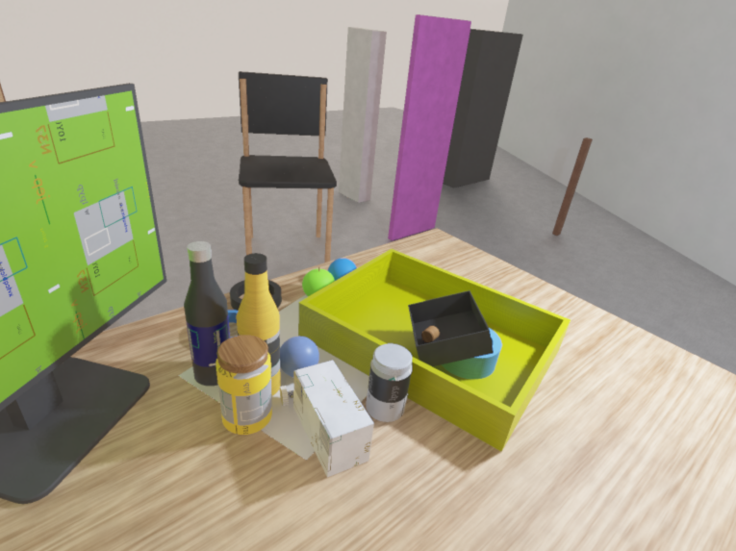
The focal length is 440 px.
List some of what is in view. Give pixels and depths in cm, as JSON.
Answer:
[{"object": "monitor", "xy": [62, 278], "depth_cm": 58.5}, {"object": "tray", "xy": [449, 324], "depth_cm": 80.1}, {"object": "box", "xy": [332, 417], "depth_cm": 56.9}, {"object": "jar", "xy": [389, 383], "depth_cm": 62.3}]

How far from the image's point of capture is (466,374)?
75.8 centimetres

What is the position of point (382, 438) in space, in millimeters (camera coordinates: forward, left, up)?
(643, -21, -236)

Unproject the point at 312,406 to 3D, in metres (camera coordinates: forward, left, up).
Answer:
(0.585, 0.074, -0.172)

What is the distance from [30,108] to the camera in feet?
1.642

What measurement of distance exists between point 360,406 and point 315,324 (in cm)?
22.9

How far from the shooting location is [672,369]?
839 millimetres

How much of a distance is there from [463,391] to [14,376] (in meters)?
0.578

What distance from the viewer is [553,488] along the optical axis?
596mm

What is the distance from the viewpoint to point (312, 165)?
7.306ft

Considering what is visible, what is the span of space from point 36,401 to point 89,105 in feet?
1.298

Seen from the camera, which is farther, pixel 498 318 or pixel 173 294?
pixel 173 294

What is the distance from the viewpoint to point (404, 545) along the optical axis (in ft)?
1.682

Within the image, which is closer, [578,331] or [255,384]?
[255,384]

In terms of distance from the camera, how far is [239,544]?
49.8 cm

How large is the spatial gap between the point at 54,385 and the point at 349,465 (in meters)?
0.423

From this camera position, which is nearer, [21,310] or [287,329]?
[21,310]

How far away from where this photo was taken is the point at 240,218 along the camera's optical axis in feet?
8.889
